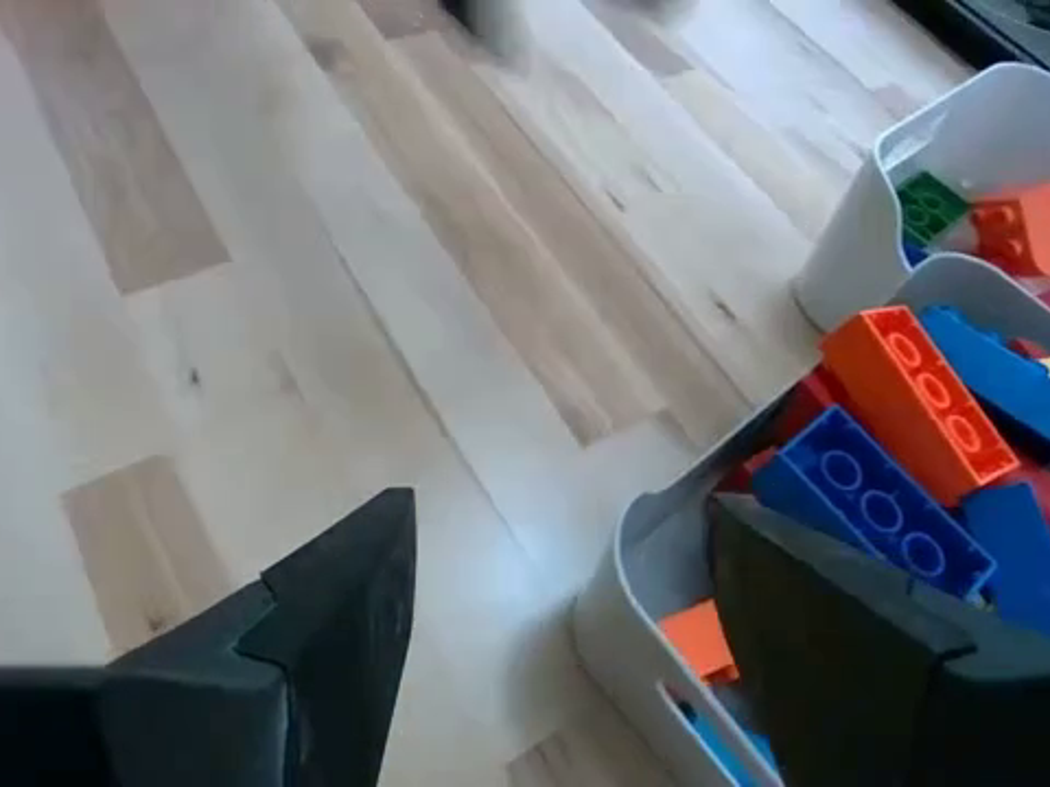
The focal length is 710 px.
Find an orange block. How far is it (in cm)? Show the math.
Position in the image: (915, 405)
Edge pixels: (850, 319), (974, 488)
Size in the image = √((974 − 850)² + (488 − 319)²) = 210 px
Real size ≈ 6.3 cm
Depth = focal length × real size ÷ size in the image = 710 × 6.3 ÷ 210 = 21.3 cm
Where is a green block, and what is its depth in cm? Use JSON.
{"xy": [935, 206], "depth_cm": 35.7}
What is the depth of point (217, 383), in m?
0.277
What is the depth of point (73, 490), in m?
0.249
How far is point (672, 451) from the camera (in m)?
0.292
